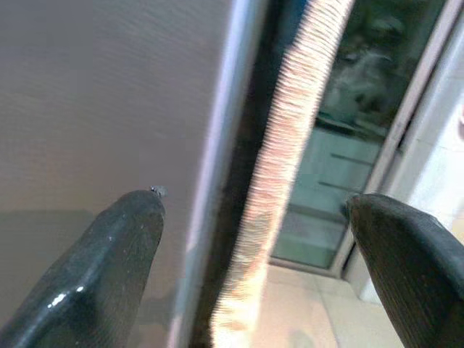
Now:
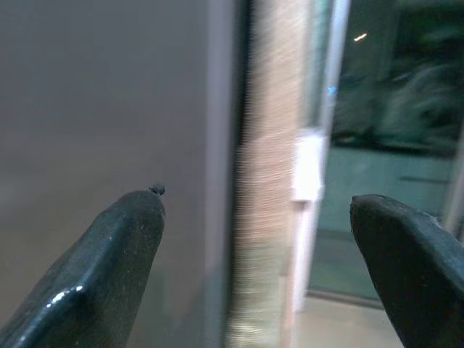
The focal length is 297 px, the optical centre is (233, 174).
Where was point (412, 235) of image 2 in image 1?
on the gripper
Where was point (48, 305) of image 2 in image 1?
on the gripper
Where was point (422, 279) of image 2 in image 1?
on the gripper
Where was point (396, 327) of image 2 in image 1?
on the gripper
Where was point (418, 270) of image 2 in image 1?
on the gripper
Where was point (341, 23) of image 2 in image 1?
out of view
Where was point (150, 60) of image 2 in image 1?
out of view
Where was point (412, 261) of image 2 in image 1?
on the gripper
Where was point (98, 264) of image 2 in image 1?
on the gripper
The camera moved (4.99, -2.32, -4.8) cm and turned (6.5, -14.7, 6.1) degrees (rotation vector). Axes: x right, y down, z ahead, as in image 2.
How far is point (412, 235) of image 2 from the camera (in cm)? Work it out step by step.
Match in image 1: it moves with the camera, so can't triangulate
Depth by eye ≈ 7.0 cm
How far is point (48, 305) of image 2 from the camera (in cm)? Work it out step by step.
Match in image 1: it moves with the camera, so can't triangulate
Depth by eye ≈ 5.4 cm
